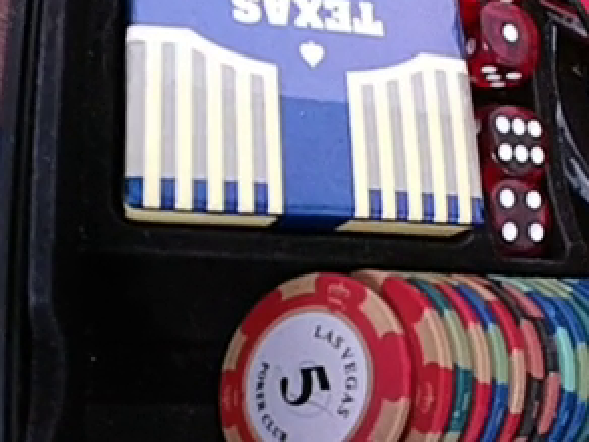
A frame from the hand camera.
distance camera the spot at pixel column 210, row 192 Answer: 0.111m
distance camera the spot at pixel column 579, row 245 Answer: 0.138m
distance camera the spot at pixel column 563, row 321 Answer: 0.117m
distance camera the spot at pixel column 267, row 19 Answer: 0.120m
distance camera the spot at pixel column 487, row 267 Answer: 0.131m
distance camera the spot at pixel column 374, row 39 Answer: 0.126m
